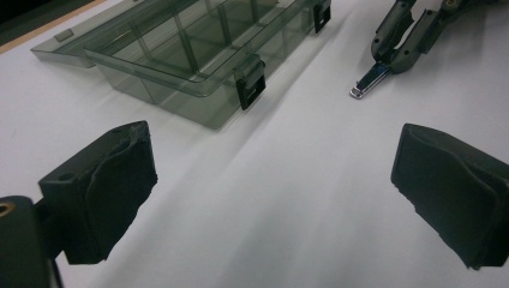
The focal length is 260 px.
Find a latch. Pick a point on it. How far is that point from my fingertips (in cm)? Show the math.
Where the fingertips would meet: at (277, 148), depth ≈ 11.2 cm
Latch: at (250, 72), depth ≈ 17.0 cm
Ahead = object depth - fingertip depth = 17.0 - 11.2 = 5.8 cm
Right of the fingertips ≈ -1.3 cm
Down from the fingertips ≈ -4.9 cm
Total distance = √(ahead² + right² + down²) = √(5.8² + (-1.3)² + (-4.9)²) = 7.7 cm
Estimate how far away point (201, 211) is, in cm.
14.2
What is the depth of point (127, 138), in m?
0.082
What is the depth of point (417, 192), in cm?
7.9
